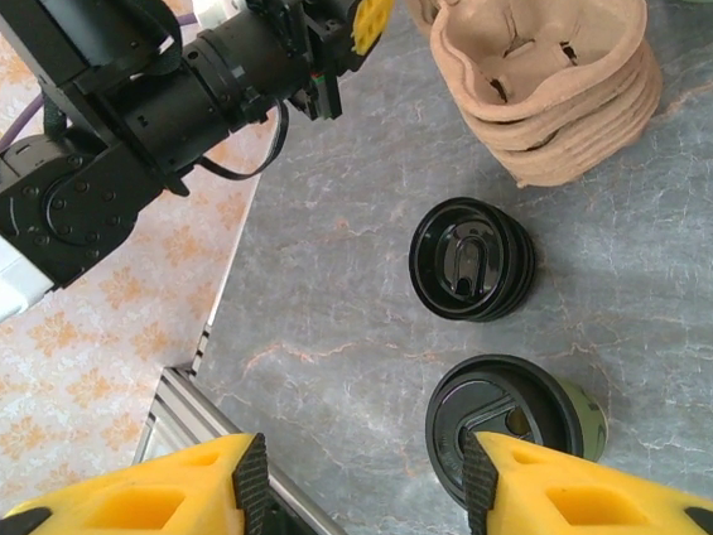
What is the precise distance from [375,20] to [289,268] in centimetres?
31.5

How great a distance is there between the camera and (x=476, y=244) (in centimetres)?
36.6

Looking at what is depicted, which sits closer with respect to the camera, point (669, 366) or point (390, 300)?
point (669, 366)

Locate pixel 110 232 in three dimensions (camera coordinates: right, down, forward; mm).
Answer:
(-139, -20, 279)

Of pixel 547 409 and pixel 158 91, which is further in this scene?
pixel 158 91

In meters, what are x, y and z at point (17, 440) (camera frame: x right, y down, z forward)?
(-0.425, 0.217, 0.615)

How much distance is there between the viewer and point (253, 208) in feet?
2.130

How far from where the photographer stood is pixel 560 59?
306mm

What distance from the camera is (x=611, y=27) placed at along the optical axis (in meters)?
0.262

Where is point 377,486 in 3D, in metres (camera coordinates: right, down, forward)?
(0.019, 0.198, 0.443)

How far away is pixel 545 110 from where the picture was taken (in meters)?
0.269

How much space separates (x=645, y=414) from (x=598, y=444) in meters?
0.043

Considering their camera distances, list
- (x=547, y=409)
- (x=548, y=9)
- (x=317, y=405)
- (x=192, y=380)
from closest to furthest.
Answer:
(x=547, y=409)
(x=548, y=9)
(x=317, y=405)
(x=192, y=380)

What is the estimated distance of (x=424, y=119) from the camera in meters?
0.482

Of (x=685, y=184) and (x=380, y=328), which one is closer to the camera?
(x=685, y=184)

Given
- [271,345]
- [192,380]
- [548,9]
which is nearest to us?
[548,9]

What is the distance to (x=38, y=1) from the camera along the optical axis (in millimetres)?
233

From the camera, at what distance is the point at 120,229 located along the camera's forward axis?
282mm

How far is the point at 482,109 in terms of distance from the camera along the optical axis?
285 millimetres

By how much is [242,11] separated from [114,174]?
12.3cm

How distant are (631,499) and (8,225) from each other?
0.937 ft

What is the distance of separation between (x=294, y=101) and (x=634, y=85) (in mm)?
213

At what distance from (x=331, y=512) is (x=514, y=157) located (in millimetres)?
369
